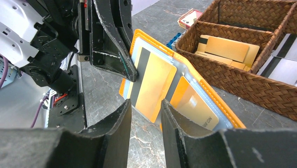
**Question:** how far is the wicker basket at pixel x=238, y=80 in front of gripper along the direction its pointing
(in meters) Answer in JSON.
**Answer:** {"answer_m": 0.085}

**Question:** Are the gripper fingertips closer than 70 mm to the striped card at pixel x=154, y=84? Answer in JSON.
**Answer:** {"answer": true}

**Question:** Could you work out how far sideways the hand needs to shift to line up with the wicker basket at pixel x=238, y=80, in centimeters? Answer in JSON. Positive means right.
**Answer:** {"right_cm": 15.5}

